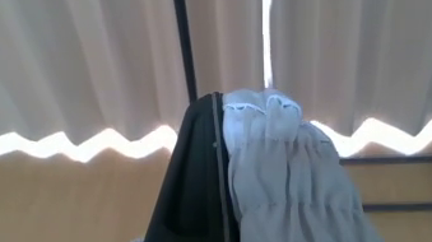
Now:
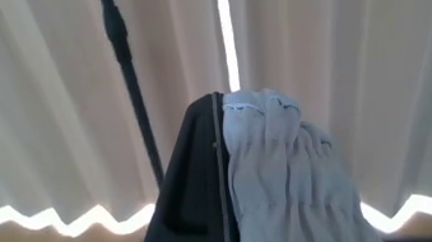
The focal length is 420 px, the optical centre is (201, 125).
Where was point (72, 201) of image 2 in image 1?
[84, 124]
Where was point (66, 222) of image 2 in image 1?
[77, 143]
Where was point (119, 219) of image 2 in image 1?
[131, 138]
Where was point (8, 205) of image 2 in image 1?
[13, 132]
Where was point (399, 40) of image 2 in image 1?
out of view
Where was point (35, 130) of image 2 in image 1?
[51, 33]
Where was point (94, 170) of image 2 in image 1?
[110, 80]
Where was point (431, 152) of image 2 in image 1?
out of view
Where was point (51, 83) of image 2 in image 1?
out of view
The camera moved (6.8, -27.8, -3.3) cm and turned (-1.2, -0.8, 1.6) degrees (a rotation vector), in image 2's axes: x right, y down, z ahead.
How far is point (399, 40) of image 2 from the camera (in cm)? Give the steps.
Same point in image 1: out of view, so can't triangulate
Estimated depth: about 86.7 cm
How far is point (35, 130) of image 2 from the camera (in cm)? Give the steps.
Same point in image 1: (51, 33)
Lens distortion: small
Without the rotation = (51, 33) rotated by (1.2, 0.8, -1.6) degrees = (54, 28)
Disparity in y = 28 - 130 = -102 px
Pixels from centre = 28 - 125 = -97 px
Depth = (focal length * move down - pixels from centre * move ahead) / disparity = (420 * (-27.8) - (-97) * (-3.3)) / (-102) = (-11676 - 320.1) / (-102) = -11996.1 / (-102) = 117.6 cm
